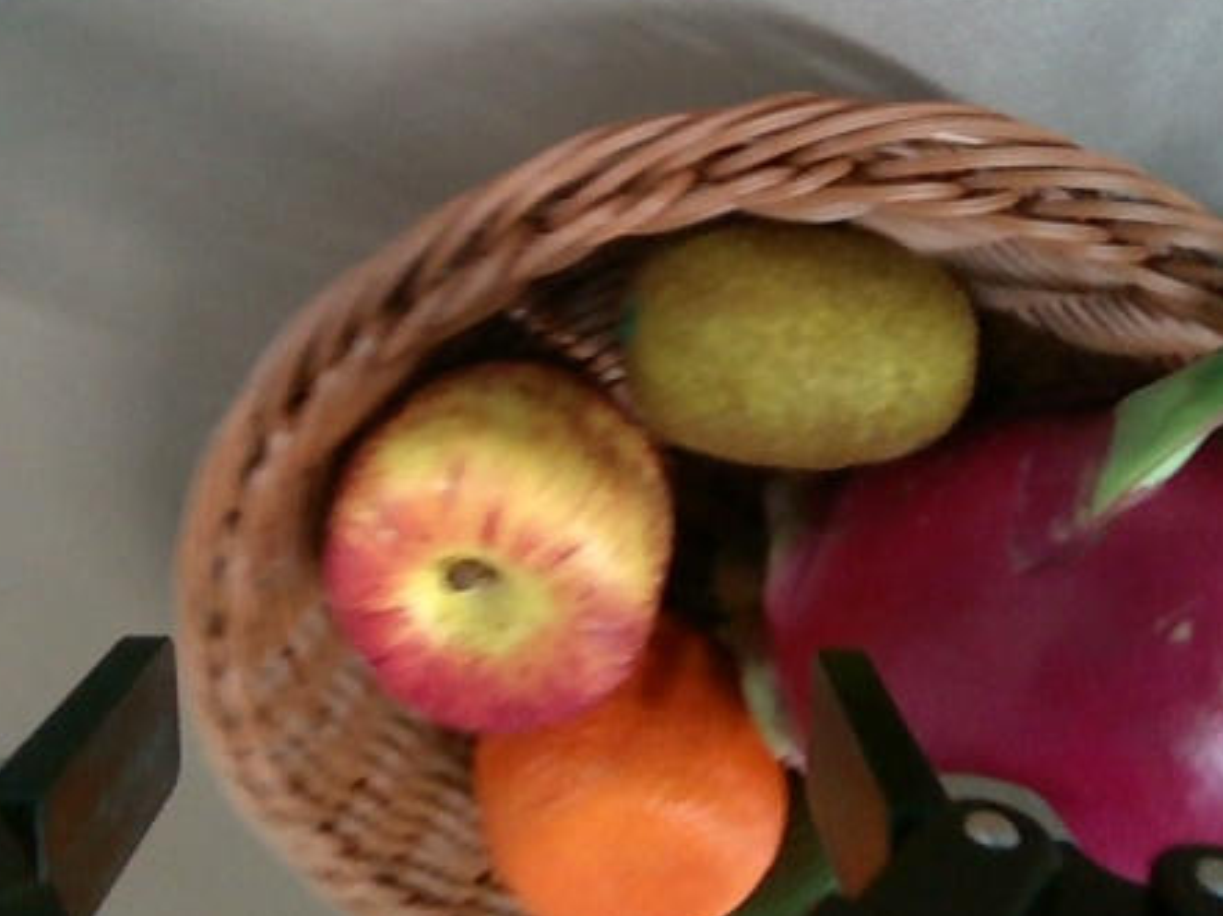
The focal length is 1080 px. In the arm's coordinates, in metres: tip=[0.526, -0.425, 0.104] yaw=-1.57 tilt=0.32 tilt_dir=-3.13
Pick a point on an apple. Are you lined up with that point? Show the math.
Apple: at (502, 532)
Spot straight below the gripper: (504, 558)
Error right in the image ≈ 0.000 m
Error up in the image ≈ 0.006 m
Image right, in the arm's axes = (cos(yaw), sin(yaw)) = (cos(-1.57), sin(-1.57)) = (0.001, -1.000)
Image up, in the arm's axes = (-sin(yaw), cos(yaw)) = (1.000, 0.001)
Move = error right × image right + error up × image up = 0.000 × (0.001, -1.000) + 0.006 × (1.000, 0.001) = (0.006, 0.000) m
Goal = tip + move = (0.526, -0.425) + (0.006, 0.000) = (0.532, -0.425) m
Distance to move = √(0.006² + 0.000²) = 0.006 m
Lined up (within 0.02 m)? 0.006 < 0.02, so yes
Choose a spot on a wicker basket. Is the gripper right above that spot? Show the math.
Wicker basket: at (1086, 255)
Spot straight below the gripper: (504, 558)
Error right in the image ≈ 0.103 m
Error up in the image ≈ 0.055 m
Image right, in the arm's axes = (cos(yaw), sin(yaw)) = (cos(-1.57), sin(-1.57)) = (0.001, -1.000)
Image up, in the arm's axes = (-sin(yaw), cos(yaw)) = (1.000, 0.001)
Move = error right × image right + error up × image up = 0.103 × (0.001, -1.000) + 0.055 × (1.000, 0.001) = (0.055, -0.103) m
Goal = tip + move = (0.526, -0.425) + (0.055, -0.103) = (0.581, -0.528) m
Distance to move = √(0.055² + (-0.103)²) = 0.117 m
Lined up (within 0.02 m)? 0.117 ≥ 0.02, so no
